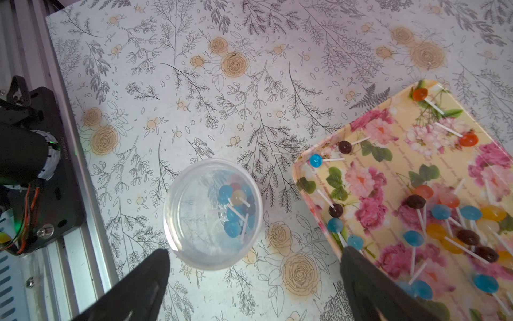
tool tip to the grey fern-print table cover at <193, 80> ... 23.8 cm.
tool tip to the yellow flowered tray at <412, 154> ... 22.5 cm.
